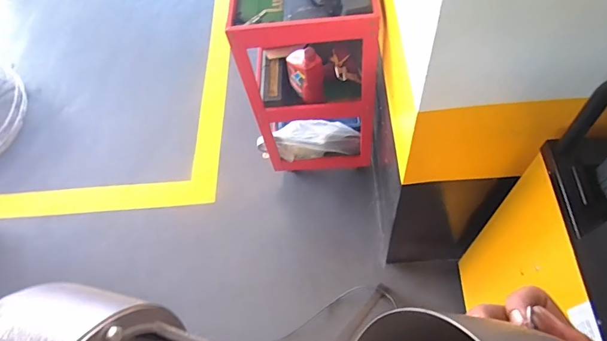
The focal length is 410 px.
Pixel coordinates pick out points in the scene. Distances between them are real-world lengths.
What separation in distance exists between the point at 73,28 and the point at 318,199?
1.62 m

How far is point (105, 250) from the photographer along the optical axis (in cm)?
148.7

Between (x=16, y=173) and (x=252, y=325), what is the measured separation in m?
1.19

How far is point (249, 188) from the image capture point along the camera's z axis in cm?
150.7

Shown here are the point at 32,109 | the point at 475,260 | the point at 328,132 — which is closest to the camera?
the point at 475,260

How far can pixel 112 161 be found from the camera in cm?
181.9

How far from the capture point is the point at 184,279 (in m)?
1.45

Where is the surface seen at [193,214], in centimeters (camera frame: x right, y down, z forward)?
(-40.5, 16.2, 150.8)

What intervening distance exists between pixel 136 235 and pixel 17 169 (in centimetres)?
65.4

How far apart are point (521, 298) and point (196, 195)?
1.38 meters

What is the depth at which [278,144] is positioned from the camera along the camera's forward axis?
134.5 cm

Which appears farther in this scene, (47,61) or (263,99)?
(47,61)

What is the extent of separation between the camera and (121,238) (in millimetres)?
1502

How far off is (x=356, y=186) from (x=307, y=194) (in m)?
0.19

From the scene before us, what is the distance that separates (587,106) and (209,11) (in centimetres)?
181.1

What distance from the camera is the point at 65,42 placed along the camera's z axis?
204.3cm

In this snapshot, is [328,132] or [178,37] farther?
[178,37]

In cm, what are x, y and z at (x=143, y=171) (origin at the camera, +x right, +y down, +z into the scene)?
(-71.9, 0.4, 184.1)

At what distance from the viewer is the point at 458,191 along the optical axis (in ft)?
3.72

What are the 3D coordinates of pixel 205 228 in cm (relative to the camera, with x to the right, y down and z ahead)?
(-35.9, 21.1, 149.1)

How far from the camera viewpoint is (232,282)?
142.2 centimetres

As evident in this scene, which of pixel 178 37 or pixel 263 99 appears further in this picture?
pixel 178 37

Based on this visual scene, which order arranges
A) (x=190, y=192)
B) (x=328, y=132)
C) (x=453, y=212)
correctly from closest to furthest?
(x=453, y=212) → (x=328, y=132) → (x=190, y=192)
